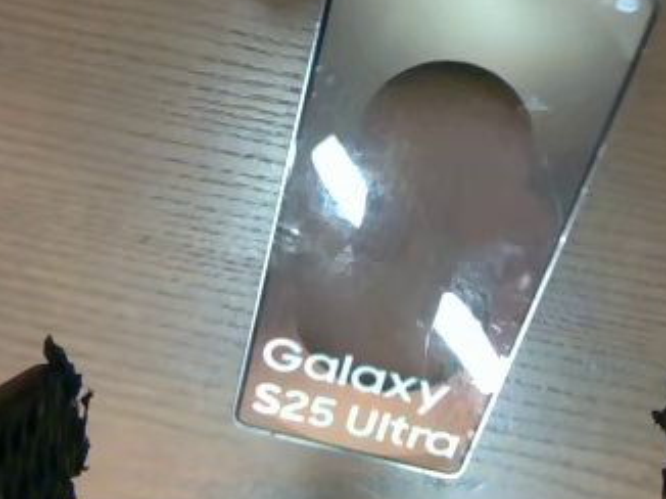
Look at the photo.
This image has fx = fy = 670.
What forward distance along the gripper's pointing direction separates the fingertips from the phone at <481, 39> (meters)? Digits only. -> 0.084
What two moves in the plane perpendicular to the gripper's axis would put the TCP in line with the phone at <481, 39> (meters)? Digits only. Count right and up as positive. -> [0.022, 0.031]
